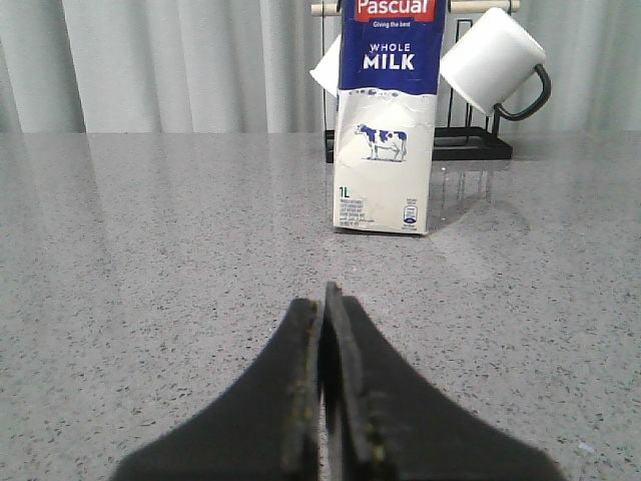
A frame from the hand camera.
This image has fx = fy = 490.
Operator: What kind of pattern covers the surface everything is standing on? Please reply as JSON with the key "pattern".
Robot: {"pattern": "speckled"}
Operator: What's the depth of pixel (435, 395) in this frame?
Robot: 7.6 centimetres.
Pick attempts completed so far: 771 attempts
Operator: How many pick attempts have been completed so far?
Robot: 771 attempts
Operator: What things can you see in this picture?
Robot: I can see a milk carton, a black rack holding white mugs, a speckled countertop, a pale wall with vertical lines and a dark gripper.
Operator: Less than 21 centimetres from the camera: is that where the milk at (386, 125) is?
Robot: No.
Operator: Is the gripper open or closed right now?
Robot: The gripper looks closed, with its dark tips together.
